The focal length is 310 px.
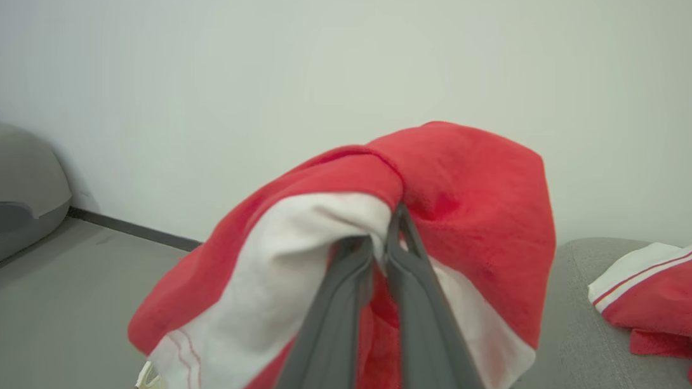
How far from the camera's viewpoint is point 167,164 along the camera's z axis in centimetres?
80.5

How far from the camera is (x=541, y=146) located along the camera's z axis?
1.553ft

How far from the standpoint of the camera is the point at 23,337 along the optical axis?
66.6 cm

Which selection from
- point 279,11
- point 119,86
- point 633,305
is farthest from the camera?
point 119,86

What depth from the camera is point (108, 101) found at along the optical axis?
0.781m

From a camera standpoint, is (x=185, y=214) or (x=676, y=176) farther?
(x=185, y=214)

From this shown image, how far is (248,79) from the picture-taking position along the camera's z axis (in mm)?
616

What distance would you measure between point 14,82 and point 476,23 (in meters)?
1.202

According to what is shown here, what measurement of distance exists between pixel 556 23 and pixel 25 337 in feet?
3.715

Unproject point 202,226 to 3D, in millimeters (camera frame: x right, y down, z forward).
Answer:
(-379, 84, 858)

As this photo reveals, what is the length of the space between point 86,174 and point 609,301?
1.221 m

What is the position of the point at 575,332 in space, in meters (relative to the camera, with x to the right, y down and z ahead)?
(0.258, 0.156, 0.334)

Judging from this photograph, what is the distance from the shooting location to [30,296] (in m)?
0.772

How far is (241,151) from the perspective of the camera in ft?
2.300

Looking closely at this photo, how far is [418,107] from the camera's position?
520 millimetres

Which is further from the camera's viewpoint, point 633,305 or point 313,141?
point 313,141

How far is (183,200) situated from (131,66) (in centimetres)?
32.9

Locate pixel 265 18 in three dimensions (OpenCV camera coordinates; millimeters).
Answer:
(-136, -300, 549)

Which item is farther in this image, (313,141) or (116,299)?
(116,299)

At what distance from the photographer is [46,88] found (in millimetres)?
846

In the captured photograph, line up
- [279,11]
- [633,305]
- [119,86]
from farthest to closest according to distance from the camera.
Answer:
[119,86]
[279,11]
[633,305]

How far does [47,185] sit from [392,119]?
102.3 cm

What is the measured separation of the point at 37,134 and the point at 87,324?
25.00 inches
